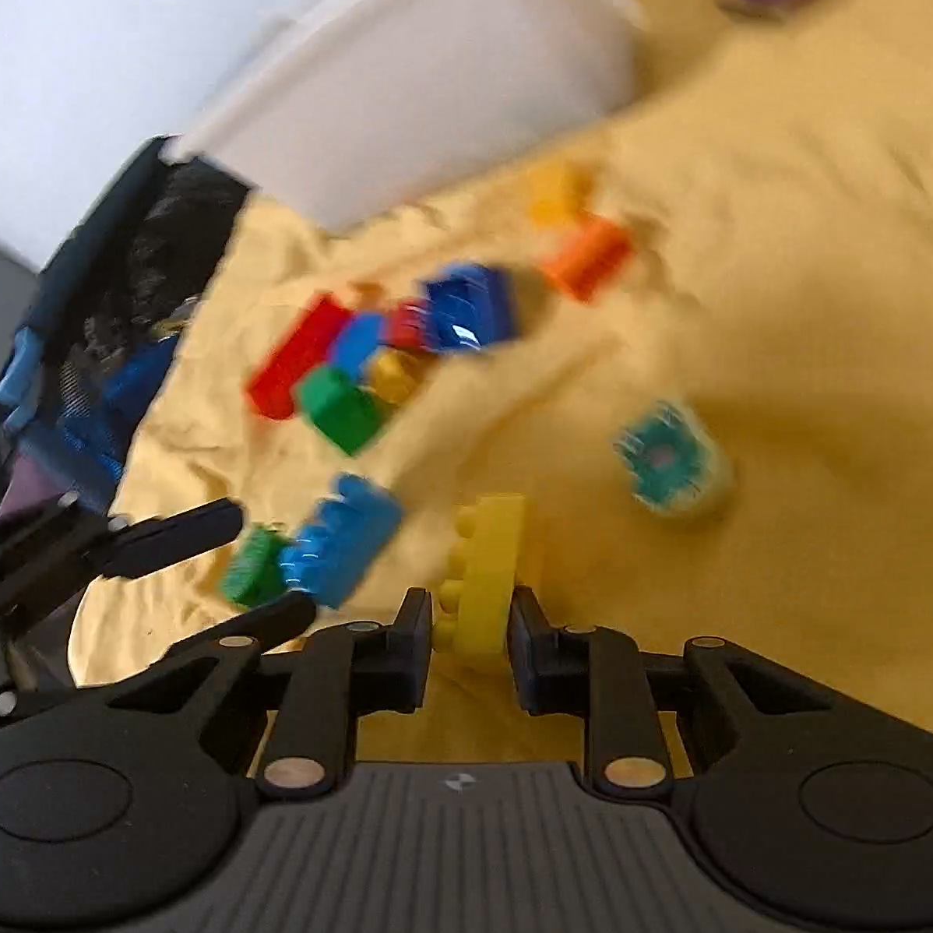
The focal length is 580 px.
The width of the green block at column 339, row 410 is 2.4 cm.
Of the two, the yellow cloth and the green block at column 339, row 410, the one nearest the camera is the yellow cloth.
